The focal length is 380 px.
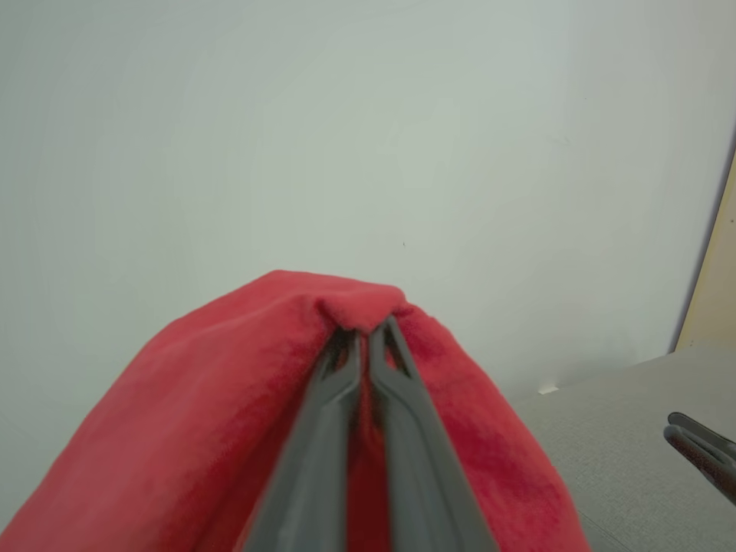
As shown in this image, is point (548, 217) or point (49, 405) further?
point (548, 217)

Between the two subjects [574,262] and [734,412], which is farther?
[574,262]

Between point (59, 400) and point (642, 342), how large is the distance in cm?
164.9

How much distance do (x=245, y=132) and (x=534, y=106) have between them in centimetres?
61.5

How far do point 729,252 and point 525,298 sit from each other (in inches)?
30.30

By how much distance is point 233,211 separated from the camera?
559mm

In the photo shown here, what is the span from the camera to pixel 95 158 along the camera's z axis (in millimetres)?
460

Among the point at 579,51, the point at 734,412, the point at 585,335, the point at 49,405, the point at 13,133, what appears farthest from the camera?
the point at 585,335

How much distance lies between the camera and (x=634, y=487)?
48.7cm

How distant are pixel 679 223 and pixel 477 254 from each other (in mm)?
897

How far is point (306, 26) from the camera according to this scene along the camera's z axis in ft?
1.827

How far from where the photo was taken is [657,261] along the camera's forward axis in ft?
4.037

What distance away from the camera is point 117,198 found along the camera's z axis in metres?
0.481

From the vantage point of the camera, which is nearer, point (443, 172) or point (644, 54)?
point (443, 172)

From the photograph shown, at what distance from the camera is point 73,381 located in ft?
1.611

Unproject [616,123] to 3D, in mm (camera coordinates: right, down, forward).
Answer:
(619, -382, 945)

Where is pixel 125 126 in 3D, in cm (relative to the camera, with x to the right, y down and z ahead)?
(-31.1, -19.3, 46.9)

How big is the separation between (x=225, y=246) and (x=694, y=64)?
134.1cm

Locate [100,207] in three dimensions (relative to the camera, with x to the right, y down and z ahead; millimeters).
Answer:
(-348, -90, 472)

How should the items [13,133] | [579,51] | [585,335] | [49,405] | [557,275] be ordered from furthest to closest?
[585,335], [557,275], [579,51], [49,405], [13,133]

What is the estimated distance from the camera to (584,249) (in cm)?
101.4

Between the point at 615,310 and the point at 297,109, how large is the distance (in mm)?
1122

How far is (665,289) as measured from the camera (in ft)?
4.301
